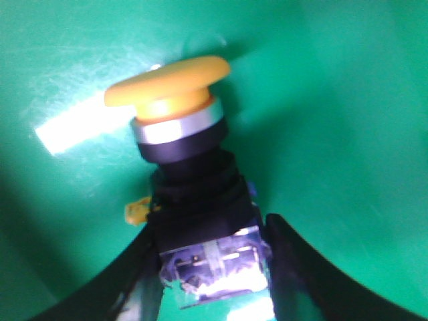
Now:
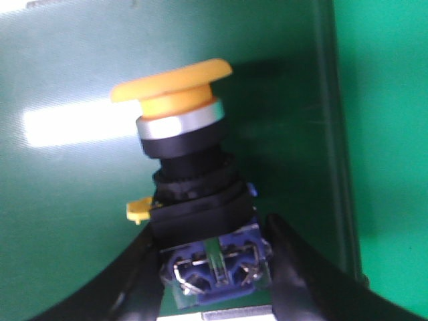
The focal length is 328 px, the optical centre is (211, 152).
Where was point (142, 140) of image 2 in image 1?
moved
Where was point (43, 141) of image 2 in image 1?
out of view
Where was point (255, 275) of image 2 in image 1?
moved
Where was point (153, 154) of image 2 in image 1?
moved
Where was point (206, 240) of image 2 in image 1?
moved
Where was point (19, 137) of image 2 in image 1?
out of view
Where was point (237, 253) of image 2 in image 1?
moved
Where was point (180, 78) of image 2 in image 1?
moved
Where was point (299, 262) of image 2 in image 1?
on the gripper
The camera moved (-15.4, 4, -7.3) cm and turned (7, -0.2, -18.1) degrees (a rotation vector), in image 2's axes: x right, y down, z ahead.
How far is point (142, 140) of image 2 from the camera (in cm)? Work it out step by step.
Match in image 1: it moved, so can't triangulate
Estimated depth ≈ 9.9 cm
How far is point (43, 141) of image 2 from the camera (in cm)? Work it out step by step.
Match in image 1: out of view, so can't triangulate
Estimated depth ≈ 15.2 cm
